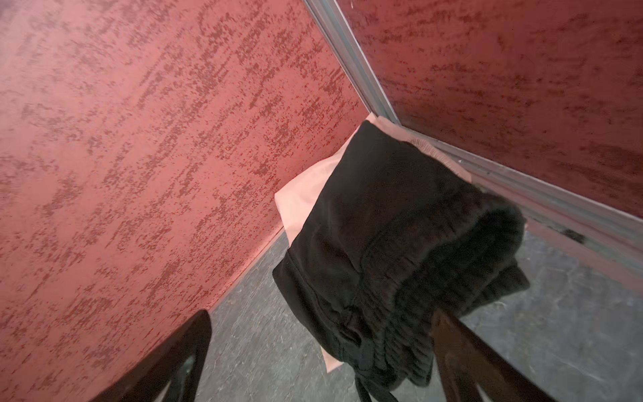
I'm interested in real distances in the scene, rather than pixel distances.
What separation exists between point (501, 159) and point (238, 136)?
40.7 centimetres

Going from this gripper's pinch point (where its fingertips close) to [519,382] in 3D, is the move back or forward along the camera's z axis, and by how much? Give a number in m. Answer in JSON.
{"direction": "back", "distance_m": 0.035}

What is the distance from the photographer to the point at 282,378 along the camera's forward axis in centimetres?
32.6

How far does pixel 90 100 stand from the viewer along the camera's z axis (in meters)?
0.30

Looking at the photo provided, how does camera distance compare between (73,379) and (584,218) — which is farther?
(73,379)

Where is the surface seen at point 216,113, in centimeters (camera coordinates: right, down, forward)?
(-16.5, -12.4, 36.7)

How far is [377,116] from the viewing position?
0.47 metres

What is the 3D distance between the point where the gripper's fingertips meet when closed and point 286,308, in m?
0.32

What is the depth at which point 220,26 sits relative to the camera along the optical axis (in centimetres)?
32.1

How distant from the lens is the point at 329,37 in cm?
37.9

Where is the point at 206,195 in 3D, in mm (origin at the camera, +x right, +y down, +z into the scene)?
(-207, 1, 419)

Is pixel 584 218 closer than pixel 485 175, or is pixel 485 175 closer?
pixel 584 218

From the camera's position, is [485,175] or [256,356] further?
[256,356]

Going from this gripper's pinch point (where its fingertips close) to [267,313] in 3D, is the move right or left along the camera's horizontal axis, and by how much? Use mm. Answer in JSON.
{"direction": "left", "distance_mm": 91}

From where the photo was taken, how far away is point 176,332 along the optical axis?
0.257 ft

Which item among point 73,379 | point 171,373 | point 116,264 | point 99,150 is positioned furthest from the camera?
point 73,379

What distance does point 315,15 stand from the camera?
1.169 feet

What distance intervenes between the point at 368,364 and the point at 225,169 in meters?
0.35

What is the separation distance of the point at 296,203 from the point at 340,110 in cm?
20.0

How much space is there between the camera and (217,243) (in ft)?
1.55

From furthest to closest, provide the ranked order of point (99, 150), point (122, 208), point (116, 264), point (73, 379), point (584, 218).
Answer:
point (73, 379), point (116, 264), point (122, 208), point (99, 150), point (584, 218)

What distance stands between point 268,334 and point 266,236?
0.19 m

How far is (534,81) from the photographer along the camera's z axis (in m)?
0.20

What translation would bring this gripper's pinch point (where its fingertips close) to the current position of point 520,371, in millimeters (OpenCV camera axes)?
(175, 91, 98)

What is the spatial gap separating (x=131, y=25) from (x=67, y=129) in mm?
156

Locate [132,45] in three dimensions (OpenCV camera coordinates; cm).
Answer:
(-24.1, -18.2, 29.1)

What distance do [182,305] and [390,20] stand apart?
2.088 ft
